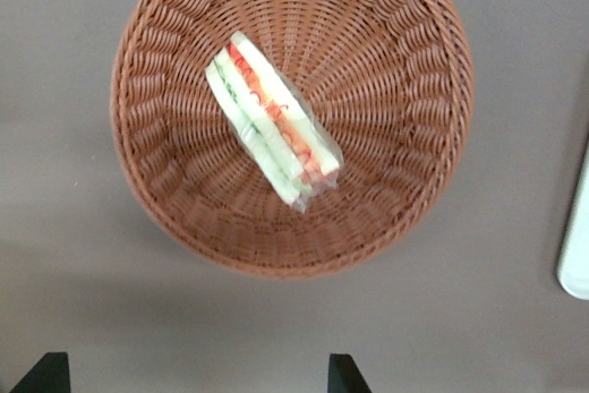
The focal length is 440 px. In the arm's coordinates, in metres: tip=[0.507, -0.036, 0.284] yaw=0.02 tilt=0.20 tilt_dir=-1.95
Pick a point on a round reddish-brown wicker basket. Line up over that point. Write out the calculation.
Round reddish-brown wicker basket: at (353, 19)
Spot straight below the gripper: (243, 174)
Offset right in the picture ≈ 0.093 m
Offset up in the picture ≈ 0.133 m
Picture right, in the arm's axes = (cos(yaw), sin(yaw)) = (cos(0.02), sin(0.02)) = (1.000, 0.020)
Picture up, in the arm's axes = (-sin(yaw), cos(yaw)) = (-0.020, 1.000)
Move = offset right × picture right + offset up × picture up = 0.093 × (1.000, 0.020) + 0.133 × (-0.020, 1.000) = (0.090, 0.135) m
New position = tip + move = (0.507, -0.036) + (0.090, 0.135) = (0.597, 0.099) m
Distance to move = √(0.090² + 0.135²) = 0.162 m
Lined up to begin with (within 0.02 m)? 0.162 ≥ 0.02, so no
